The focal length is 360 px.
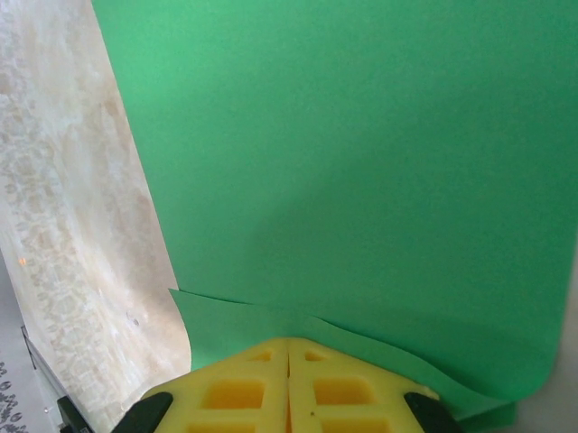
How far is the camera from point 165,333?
148 mm

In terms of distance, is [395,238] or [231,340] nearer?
[395,238]

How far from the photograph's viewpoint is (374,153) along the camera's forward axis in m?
0.064

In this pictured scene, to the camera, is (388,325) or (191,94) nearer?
(388,325)

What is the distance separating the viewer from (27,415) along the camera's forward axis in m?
0.542

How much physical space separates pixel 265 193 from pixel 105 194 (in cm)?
10.2

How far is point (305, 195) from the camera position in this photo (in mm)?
78

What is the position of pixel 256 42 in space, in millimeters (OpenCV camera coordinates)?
(-7, -38, 75)

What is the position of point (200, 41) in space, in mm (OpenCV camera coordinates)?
(-22, -44, 87)

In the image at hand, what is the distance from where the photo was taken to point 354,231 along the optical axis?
2.82 inches

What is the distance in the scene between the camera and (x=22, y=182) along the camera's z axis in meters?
0.265

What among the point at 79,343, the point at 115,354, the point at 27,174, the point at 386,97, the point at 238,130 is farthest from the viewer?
the point at 79,343

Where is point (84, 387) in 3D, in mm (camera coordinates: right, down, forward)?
(-176, 144, 302)

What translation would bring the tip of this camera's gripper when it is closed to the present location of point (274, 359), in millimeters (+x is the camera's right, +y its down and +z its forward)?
(-4, -5, -16)

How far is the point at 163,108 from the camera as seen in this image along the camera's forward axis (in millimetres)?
105

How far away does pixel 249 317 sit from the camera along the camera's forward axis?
103 millimetres

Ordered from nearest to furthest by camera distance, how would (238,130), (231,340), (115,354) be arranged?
(238,130), (231,340), (115,354)

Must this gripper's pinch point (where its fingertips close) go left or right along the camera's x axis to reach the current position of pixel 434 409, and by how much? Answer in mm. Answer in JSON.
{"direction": "right", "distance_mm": 23}

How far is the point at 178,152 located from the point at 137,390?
0.155 m

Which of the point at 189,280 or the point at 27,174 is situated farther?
the point at 27,174

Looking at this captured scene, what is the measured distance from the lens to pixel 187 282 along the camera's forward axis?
122 millimetres

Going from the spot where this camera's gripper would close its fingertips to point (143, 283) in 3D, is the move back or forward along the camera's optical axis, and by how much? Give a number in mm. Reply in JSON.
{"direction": "forward", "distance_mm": 57}

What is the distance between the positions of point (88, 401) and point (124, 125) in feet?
0.947

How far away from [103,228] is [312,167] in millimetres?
133

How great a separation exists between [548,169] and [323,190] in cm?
3.9

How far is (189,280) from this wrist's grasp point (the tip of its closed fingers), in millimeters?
47

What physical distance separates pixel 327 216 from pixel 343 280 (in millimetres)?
14
